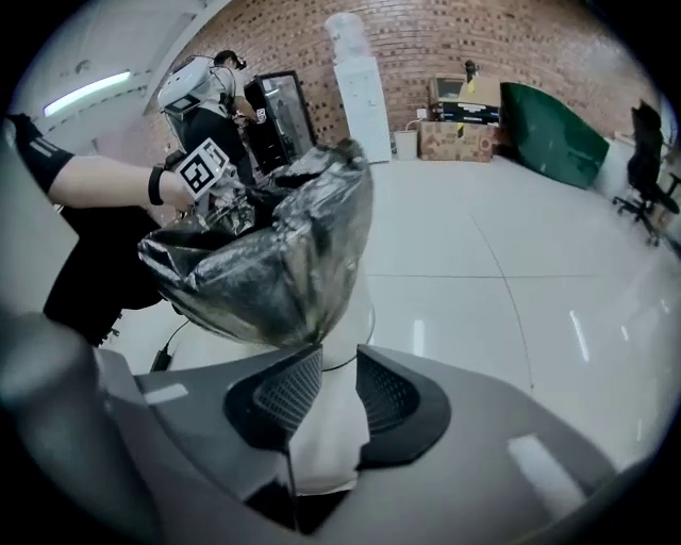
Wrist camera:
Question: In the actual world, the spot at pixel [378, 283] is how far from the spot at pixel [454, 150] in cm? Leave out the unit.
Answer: 136.7

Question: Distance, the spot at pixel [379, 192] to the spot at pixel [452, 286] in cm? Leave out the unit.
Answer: 65.0

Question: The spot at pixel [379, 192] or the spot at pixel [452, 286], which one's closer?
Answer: spot at pixel [452, 286]

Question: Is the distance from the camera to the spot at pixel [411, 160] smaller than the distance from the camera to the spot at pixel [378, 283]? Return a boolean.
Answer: false

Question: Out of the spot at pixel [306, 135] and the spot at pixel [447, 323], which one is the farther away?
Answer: spot at pixel [306, 135]

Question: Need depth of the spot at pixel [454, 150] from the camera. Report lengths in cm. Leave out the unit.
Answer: 94.2

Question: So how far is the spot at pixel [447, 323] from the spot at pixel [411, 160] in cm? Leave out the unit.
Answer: 137.6

